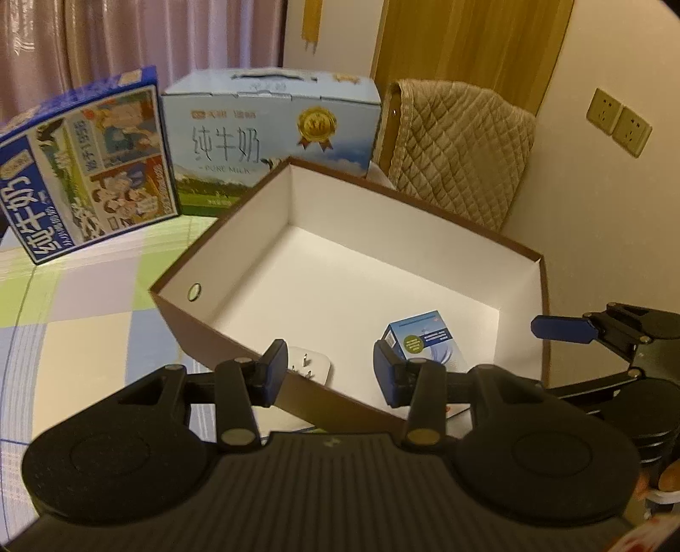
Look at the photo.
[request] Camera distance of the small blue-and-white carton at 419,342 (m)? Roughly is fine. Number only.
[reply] 0.31
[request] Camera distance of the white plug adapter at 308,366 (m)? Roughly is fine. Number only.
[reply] 0.30
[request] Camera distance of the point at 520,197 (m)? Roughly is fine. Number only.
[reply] 0.77
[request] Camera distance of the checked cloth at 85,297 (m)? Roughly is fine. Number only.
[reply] 0.33
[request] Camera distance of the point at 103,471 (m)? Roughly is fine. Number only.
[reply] 0.04
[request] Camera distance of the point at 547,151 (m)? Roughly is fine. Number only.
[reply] 0.64
